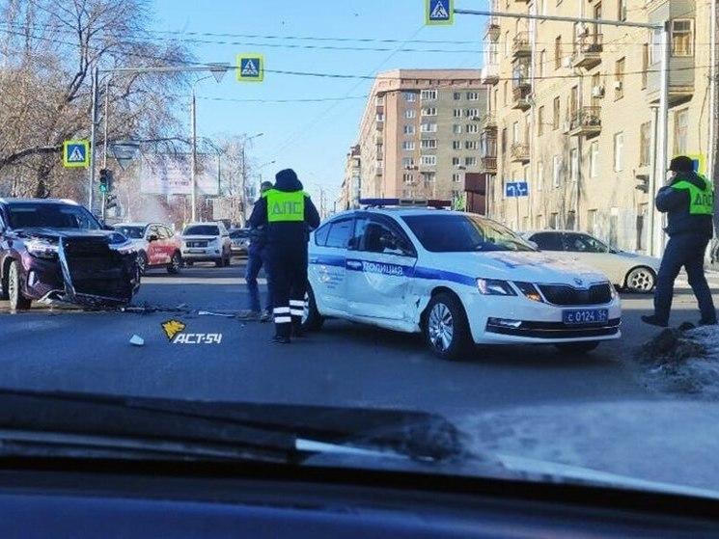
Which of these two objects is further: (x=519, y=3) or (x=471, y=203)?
(x=471, y=203)

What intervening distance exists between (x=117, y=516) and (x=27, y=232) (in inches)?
501

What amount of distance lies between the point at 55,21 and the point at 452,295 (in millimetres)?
30446

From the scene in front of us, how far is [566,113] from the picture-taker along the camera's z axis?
146ft

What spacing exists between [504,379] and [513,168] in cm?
4796

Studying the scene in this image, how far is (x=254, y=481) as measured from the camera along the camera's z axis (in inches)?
66.4

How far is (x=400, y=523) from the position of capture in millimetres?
1517

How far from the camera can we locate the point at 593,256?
60.3 feet

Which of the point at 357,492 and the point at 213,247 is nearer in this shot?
the point at 357,492

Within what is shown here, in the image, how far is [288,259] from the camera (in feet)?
32.9

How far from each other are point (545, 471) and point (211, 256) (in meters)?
31.4

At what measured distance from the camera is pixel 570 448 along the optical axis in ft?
7.09

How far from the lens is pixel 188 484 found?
5.44 ft

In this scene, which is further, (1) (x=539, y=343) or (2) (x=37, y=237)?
(2) (x=37, y=237)

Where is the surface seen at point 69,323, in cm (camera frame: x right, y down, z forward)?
(-390, 73, 1176)

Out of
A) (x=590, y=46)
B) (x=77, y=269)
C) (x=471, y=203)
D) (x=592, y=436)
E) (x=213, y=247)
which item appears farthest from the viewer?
(x=471, y=203)

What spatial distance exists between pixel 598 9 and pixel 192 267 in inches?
864

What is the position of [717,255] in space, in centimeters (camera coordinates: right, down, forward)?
(1182, -48, 2882)

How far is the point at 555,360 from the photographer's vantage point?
9054 mm

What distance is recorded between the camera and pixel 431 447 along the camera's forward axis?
6.36 ft

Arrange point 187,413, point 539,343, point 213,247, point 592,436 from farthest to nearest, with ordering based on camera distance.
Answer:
point 213,247 → point 539,343 → point 592,436 → point 187,413

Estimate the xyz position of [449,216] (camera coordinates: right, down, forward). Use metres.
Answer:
(1.04, -0.62, 10.14)

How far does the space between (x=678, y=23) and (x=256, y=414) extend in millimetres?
31922
